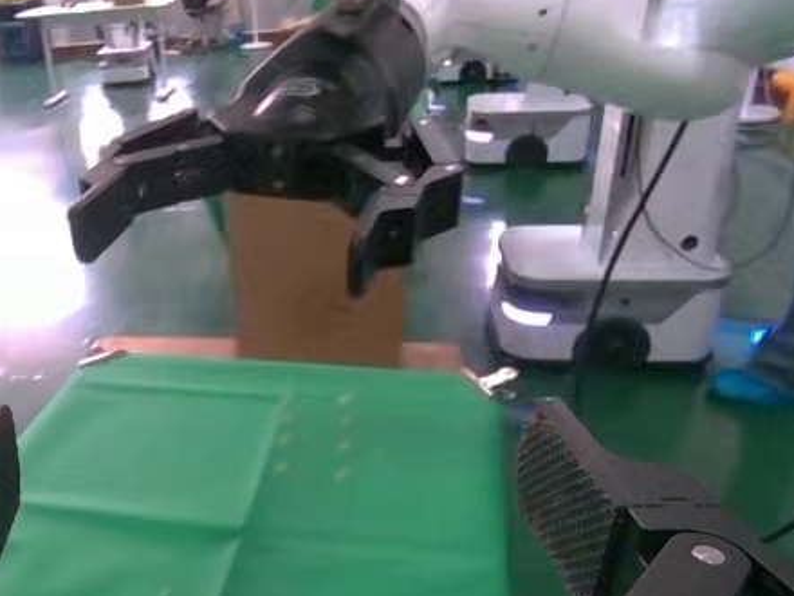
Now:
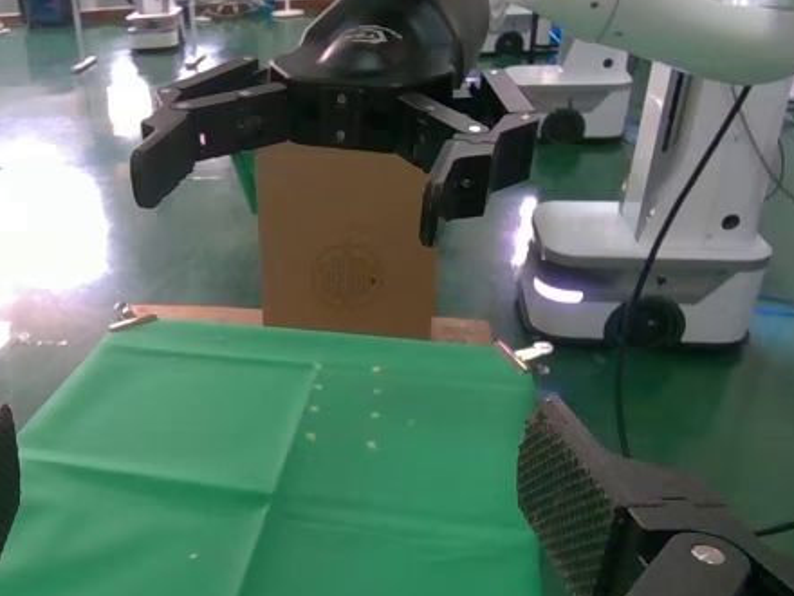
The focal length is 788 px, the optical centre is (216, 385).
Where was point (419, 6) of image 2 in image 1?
[352, 58]
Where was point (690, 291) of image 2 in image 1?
[653, 311]
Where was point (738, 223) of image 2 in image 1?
[697, 243]
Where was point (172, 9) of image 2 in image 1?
[142, 44]
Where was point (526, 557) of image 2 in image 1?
[494, 582]
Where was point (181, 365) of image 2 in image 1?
[152, 400]
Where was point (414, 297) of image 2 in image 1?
[382, 325]
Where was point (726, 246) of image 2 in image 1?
[686, 266]
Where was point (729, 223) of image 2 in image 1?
[689, 244]
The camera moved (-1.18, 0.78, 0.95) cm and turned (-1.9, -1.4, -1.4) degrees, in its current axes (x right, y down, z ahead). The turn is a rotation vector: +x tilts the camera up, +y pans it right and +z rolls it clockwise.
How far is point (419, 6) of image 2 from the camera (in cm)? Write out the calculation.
In image 1: (352, 58)
Lens distortion: small
Without the rotation = (352, 58) rotated by (1.9, 1.4, 1.4) degrees = (382, 29)
Shift in x = 382 − 419 = -37 px
Pixels from centre = 382 − 216 = 166 px
Depth = (focal length × move right − pixels from centre × move ahead) ÷ shift = (788 × (-1.18) − 166 × 0.95) ÷ (-37) = (-929.84 − 157.7) ÷ (-37) = -1087.54 ÷ (-37) = 29.4 cm
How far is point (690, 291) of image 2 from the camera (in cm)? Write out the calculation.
In image 1: (653, 311)
Lens distortion: small
Without the rotation = (653, 311) rotated by (1.9, 1.4, 1.4) degrees = (682, 294)
Shift in x = 682 − 690 = -8 px, too small to triangulate
Estimated depth ≈ 177.7 cm
